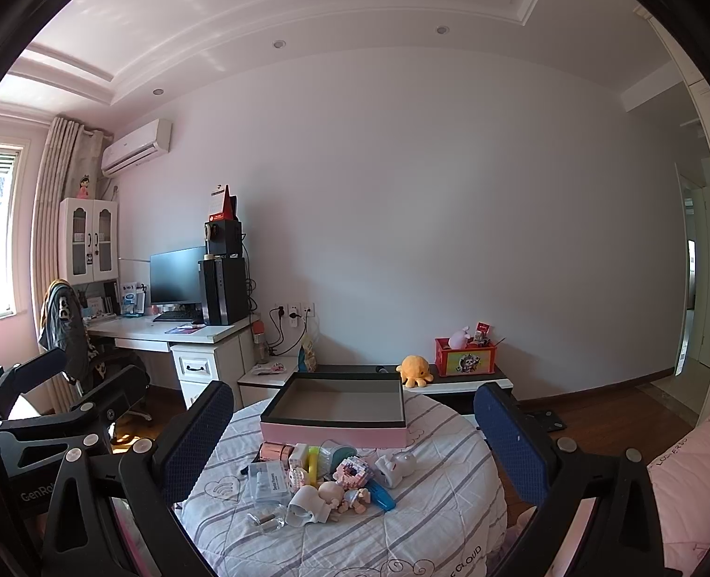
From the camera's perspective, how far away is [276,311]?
1761mm

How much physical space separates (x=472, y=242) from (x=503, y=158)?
2.064 feet

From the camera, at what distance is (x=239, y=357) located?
1.48 meters

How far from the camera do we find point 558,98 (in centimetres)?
143.3

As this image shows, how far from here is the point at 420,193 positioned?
1.63 m

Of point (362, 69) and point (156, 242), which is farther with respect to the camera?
point (156, 242)

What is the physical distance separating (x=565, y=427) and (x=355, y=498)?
1.79 m

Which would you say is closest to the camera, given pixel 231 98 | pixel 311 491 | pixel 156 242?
pixel 311 491

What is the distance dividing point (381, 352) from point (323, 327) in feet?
1.27

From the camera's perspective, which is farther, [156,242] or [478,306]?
[156,242]

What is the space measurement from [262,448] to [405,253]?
1.41 m

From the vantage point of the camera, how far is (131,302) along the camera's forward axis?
1.86m

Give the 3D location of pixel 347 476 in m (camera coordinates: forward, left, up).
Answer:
(0.370, 0.011, -0.283)

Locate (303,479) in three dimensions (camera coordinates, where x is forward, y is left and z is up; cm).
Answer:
(35.1, 7.6, -27.9)

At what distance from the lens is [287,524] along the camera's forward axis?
28.5 centimetres

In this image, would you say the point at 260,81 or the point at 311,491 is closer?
the point at 311,491

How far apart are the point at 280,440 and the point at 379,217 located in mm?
1404

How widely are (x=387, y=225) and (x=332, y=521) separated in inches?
60.97

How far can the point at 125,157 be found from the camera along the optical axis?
65.65 inches

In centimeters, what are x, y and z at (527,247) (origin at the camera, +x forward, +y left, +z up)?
(158.3, -109.5, 27.4)

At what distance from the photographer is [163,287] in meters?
1.69

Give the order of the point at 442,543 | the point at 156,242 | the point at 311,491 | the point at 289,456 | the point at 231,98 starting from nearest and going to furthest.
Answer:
the point at 442,543
the point at 311,491
the point at 289,456
the point at 231,98
the point at 156,242

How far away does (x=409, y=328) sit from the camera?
1700mm
